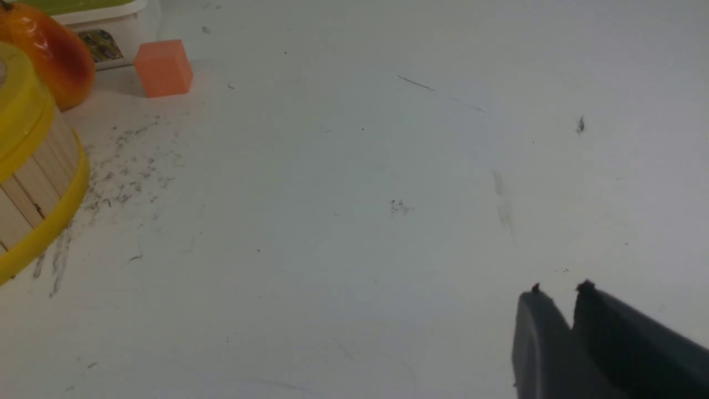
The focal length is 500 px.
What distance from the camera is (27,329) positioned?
0.28 m

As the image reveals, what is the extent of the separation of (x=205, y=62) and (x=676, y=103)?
41.0 centimetres

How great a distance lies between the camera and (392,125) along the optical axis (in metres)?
0.39

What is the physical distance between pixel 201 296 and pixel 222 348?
1.55 inches

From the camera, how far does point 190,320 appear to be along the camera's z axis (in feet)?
0.90

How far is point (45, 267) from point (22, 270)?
0.047ft

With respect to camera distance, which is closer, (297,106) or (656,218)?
(656,218)

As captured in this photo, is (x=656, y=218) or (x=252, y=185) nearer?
(x=656, y=218)

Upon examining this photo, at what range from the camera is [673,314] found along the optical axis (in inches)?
9.67

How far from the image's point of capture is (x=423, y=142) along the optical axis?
36.8 centimetres

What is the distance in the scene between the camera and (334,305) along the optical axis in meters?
0.27

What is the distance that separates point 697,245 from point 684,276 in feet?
0.08

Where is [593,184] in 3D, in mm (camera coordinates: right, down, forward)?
(150, -12, 318)

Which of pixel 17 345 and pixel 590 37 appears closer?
pixel 17 345

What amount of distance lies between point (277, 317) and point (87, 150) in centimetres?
24.3

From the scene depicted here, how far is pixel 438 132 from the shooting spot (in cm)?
37.5

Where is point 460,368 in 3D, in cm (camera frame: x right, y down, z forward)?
(4.9, 7.7, 23.7)

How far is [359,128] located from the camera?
0.39m

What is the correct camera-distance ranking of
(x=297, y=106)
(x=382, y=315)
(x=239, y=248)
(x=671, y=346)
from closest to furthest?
1. (x=671, y=346)
2. (x=382, y=315)
3. (x=239, y=248)
4. (x=297, y=106)

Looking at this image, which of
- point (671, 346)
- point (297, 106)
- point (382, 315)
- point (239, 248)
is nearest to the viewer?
point (671, 346)

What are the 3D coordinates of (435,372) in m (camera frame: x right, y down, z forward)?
(0.038, 0.079, 0.236)

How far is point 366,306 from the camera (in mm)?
267

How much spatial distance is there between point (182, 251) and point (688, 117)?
1.173 feet
